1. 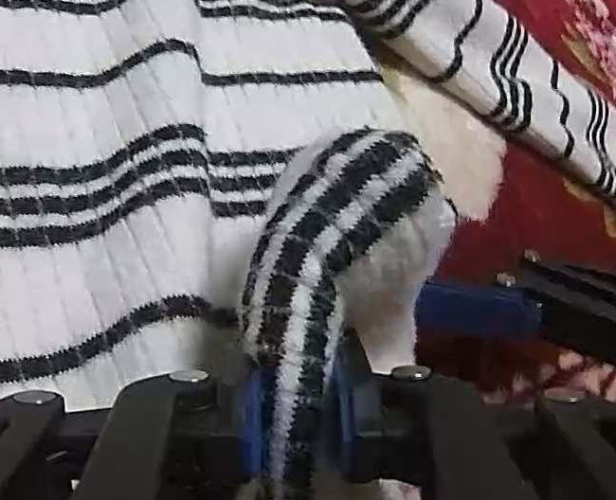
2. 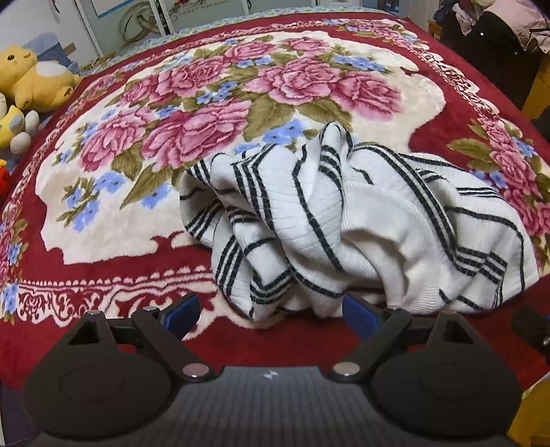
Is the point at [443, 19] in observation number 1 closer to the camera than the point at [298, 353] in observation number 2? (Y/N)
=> N
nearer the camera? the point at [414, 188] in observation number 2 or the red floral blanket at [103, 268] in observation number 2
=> The point at [414, 188] in observation number 2
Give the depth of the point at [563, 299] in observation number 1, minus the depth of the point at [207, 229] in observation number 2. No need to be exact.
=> -89mm
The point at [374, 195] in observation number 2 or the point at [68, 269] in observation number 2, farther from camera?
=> The point at [68, 269] in observation number 2
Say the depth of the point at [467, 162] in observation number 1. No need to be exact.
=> About 343mm
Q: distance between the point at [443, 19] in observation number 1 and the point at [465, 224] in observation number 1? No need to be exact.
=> About 122mm
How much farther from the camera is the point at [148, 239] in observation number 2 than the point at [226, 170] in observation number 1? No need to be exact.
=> 125mm
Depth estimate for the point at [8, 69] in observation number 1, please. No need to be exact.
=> About 195mm
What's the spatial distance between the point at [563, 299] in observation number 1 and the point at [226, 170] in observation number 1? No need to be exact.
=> About 123mm
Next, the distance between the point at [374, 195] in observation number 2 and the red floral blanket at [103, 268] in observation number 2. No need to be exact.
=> About 395mm
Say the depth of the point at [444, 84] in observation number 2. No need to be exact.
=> About 477mm
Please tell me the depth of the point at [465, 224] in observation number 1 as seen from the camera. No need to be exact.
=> About 317mm
